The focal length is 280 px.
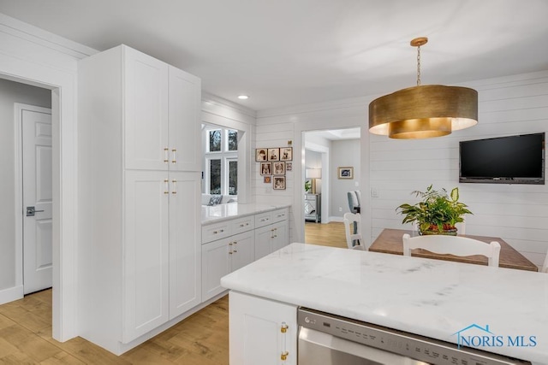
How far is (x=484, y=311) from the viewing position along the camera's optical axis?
0.90 meters

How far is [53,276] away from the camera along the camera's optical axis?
2230mm

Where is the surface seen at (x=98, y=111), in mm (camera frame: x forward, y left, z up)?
(2146, 1332, 538)

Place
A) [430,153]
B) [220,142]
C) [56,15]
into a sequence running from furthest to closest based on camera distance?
1. [220,142]
2. [430,153]
3. [56,15]

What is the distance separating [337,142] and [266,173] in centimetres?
441

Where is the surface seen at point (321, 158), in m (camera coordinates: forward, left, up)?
(8.24, -1.38, 0.70)

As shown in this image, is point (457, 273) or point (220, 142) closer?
point (457, 273)

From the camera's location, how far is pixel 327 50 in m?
2.48

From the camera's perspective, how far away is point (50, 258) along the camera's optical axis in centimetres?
329

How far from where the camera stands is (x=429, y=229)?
2.27m

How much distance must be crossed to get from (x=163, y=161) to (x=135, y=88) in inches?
23.0

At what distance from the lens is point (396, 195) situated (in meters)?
3.64

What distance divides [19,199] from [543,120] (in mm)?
5576

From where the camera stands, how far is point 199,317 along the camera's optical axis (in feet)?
8.80

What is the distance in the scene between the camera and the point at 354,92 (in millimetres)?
3670

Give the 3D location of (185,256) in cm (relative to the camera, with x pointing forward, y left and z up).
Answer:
(254, 79, -67)

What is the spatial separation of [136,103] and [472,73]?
3297 millimetres

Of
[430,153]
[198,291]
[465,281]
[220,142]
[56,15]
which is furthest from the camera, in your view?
[220,142]

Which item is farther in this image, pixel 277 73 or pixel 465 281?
pixel 277 73

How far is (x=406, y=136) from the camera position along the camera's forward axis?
2.24 metres

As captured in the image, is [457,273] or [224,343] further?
[224,343]

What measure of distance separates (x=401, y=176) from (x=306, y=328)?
3.07m

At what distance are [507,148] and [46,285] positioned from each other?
5.25 m
